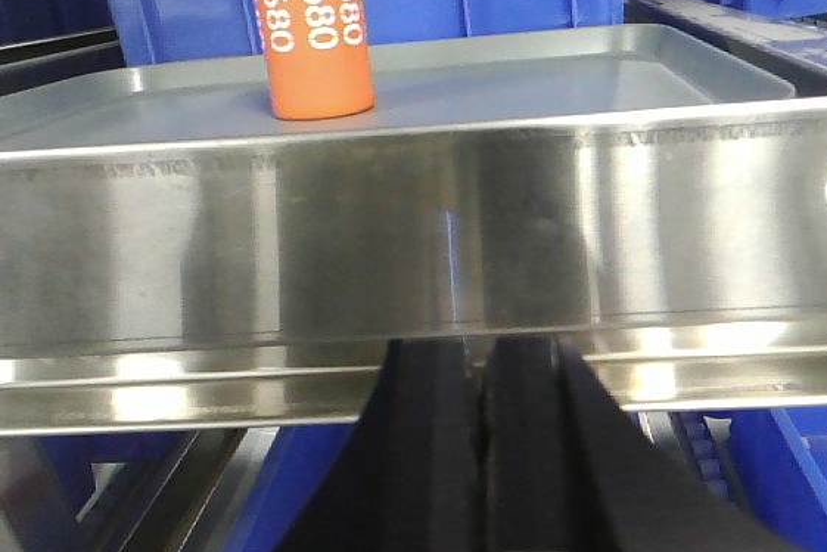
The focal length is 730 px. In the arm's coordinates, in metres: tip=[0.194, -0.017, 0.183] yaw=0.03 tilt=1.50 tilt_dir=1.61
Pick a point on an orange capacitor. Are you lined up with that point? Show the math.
Orange capacitor: at (307, 16)
Where the gripper would land, going straight down: (472, 371)
Offset right in the picture ≈ -0.067 m
Offset up in the picture ≈ 0.217 m
Picture right, in the arm's axes = (cos(yaw), sin(yaw)) = (cos(0.03), sin(0.03)) = (1.000, 0.030)
Picture up, in the arm's axes = (-sin(yaw), cos(yaw)) = (-0.030, 1.000)
Move = offset right × picture right + offset up × picture up = -0.067 × (1.000, 0.030) + 0.217 × (-0.030, 1.000) = (-0.074, 0.215) m
New position = tip + move = (0.194, -0.017) + (-0.074, 0.215) = (0.120, 0.198) m
Length of the move = √((-0.074)² + 0.215²) = 0.227 m
Lined up (within 0.02 m)? 0.227 ≥ 0.02, so no
